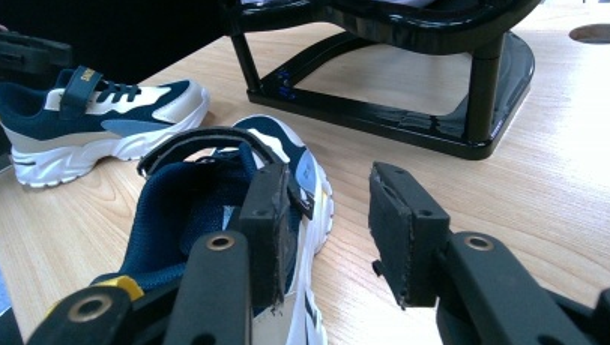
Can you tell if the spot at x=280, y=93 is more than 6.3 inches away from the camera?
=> yes
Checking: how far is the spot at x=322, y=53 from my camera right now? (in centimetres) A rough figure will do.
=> 42 centimetres
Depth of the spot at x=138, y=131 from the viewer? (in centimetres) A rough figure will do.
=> 33 centimetres
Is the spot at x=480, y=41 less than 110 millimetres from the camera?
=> no
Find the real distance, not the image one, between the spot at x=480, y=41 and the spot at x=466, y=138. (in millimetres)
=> 76 millimetres
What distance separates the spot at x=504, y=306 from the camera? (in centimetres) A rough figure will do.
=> 5 centimetres
